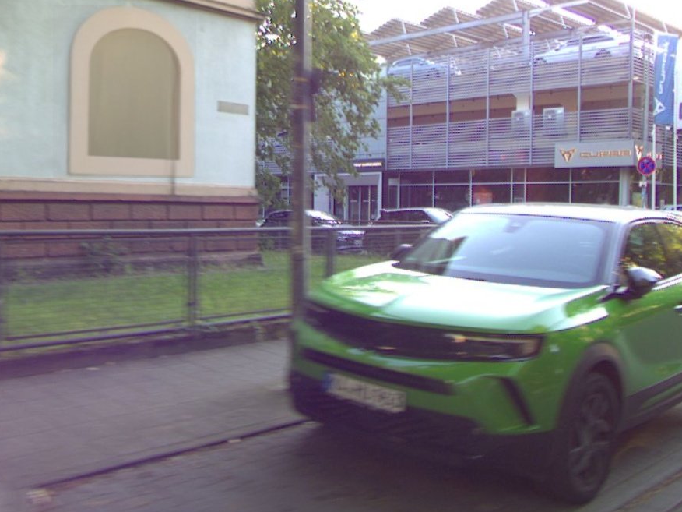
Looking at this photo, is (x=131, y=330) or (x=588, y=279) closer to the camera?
(x=588, y=279)

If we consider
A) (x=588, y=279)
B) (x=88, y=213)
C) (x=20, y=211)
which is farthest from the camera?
(x=88, y=213)

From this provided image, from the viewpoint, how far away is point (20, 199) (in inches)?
436

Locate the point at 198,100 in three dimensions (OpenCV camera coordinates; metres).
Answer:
(-2.59, -2.74, 13.84)

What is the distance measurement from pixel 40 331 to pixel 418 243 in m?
3.29

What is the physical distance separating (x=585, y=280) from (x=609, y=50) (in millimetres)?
32263

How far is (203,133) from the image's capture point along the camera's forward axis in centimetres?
1398

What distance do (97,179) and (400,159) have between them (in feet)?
98.4

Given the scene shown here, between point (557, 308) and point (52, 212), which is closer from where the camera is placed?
point (557, 308)

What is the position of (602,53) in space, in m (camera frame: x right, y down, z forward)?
(10.75, -8.20, 34.63)

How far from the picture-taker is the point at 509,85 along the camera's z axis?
125 feet

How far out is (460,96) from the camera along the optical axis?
4511 cm

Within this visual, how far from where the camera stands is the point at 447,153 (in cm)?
3934

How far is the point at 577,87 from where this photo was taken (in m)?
41.7

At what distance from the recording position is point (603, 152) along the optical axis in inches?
1364

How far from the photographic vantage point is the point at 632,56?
3404 cm

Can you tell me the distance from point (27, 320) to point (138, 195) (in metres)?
6.08

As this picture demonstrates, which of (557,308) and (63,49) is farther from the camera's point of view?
(63,49)

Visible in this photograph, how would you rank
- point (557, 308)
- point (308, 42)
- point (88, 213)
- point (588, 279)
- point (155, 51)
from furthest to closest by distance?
point (155, 51)
point (88, 213)
point (308, 42)
point (588, 279)
point (557, 308)

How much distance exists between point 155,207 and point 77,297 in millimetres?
4470

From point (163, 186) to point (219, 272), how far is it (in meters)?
2.20

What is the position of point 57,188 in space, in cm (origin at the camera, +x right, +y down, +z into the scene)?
(-445, -102, 1159)

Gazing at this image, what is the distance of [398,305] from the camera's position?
4332 millimetres
